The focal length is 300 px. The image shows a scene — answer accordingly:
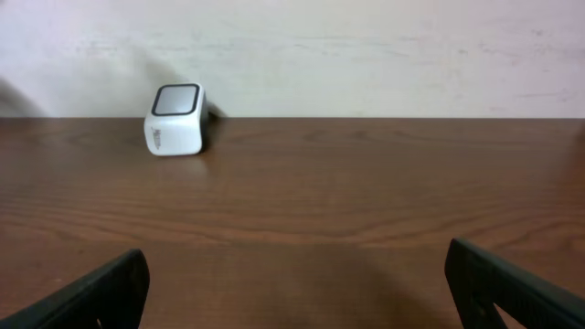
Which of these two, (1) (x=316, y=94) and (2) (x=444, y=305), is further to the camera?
(1) (x=316, y=94)

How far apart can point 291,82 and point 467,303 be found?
53.1 centimetres

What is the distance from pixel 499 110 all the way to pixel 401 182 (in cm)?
34.1

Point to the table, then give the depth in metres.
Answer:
[366, 201], 0.378 metres

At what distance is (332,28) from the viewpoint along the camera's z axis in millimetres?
520

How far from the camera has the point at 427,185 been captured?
0.408m

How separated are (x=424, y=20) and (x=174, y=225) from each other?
0.513 meters

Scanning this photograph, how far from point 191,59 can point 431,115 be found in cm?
48.7

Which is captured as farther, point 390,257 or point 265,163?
point 265,163

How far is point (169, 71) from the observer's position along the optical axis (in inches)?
22.76

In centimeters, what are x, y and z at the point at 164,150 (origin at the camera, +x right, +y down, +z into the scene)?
(-20.0, -2.1, 47.4)

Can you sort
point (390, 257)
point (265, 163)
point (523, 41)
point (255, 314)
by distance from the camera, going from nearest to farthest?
point (255, 314) < point (390, 257) < point (265, 163) < point (523, 41)

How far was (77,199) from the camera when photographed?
0.392m

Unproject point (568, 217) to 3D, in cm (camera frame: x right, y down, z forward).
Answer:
(33.1, 6.4, 34.9)

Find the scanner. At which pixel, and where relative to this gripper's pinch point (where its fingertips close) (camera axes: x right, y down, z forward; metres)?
(175, 119), offset (-0.175, -0.103, 0.360)

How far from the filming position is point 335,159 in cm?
46.8

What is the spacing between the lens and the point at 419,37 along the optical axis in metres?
0.522

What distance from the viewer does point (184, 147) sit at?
1.561ft

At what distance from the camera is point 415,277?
28.2cm
